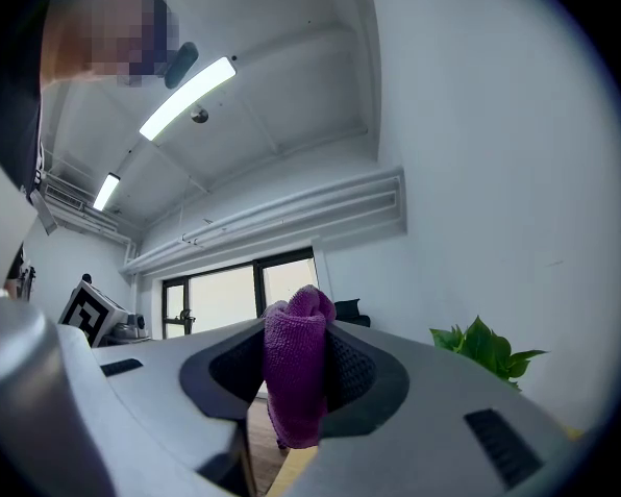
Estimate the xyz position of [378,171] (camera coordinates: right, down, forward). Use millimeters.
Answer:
(615, -680, 1266)

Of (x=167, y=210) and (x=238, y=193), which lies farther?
(x=167, y=210)

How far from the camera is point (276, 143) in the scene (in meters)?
2.059

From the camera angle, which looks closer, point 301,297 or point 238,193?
point 301,297

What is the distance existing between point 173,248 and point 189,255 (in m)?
0.448

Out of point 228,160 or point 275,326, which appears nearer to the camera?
point 275,326

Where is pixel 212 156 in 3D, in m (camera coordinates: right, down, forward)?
(-1.494, -1.412, 1.933)

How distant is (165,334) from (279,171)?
3.957m

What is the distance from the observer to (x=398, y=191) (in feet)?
4.863

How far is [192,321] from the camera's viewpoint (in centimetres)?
150.3

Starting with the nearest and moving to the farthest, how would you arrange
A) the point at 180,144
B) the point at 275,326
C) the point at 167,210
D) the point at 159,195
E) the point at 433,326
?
the point at 275,326 → the point at 433,326 → the point at 180,144 → the point at 159,195 → the point at 167,210

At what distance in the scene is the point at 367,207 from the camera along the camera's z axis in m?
1.749

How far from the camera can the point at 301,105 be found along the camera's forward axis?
5.304 ft

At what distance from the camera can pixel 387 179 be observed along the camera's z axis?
4.317 ft

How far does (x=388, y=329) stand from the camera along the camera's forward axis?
136.8cm

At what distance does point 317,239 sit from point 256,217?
715mm

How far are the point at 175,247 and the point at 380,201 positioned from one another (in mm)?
2748

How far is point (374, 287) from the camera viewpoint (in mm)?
1519

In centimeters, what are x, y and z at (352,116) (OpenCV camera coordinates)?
(64.2, -190.2, 183.9)

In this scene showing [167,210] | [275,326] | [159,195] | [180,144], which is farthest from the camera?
[167,210]

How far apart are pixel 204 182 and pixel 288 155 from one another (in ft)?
5.131

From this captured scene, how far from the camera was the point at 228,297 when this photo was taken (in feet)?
7.209

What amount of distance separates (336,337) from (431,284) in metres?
1.627
